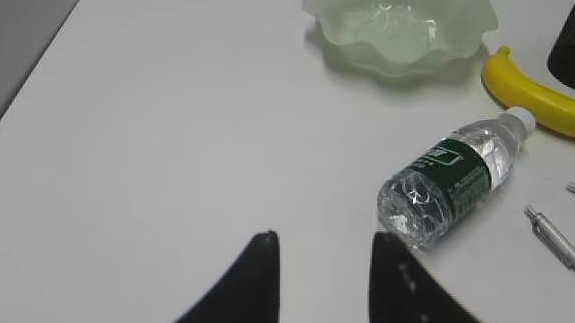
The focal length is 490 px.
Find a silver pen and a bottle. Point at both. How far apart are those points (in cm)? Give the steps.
Silver pen: at (545, 229), depth ≈ 41.1 cm
Bottle: at (440, 186), depth ≈ 37.0 cm
Offset across the image ≈ 10.5 cm
Depth offset = 41.1 − 37.0 = 4.1 cm
Total distance = √(offset across the image² + depth offset²) = √(10.5² + 4.1²) = 11.3 cm
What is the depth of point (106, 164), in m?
0.446
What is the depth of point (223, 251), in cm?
39.1
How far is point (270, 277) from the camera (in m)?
0.100
